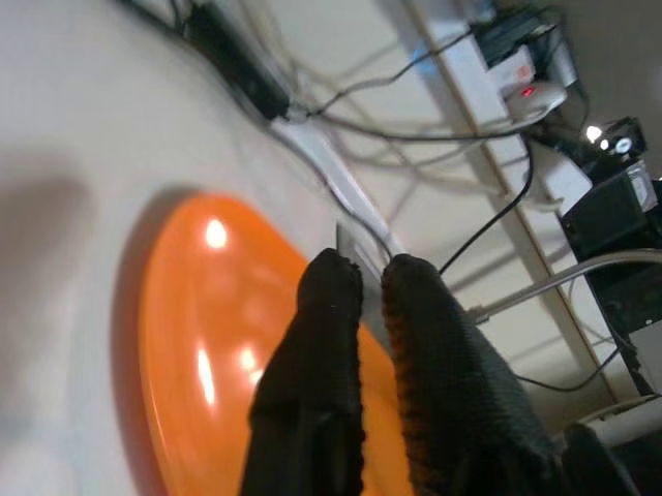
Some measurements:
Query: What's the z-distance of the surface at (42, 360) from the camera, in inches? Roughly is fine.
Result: 5 in
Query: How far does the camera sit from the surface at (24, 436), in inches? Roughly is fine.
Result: 5 in
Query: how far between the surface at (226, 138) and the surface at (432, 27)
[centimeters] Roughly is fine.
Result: 26 cm
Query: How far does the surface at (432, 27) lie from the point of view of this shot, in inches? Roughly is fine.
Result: 17 in
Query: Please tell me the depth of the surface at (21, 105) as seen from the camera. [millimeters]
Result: 181 mm
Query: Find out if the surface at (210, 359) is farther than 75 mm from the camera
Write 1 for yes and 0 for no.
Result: 1
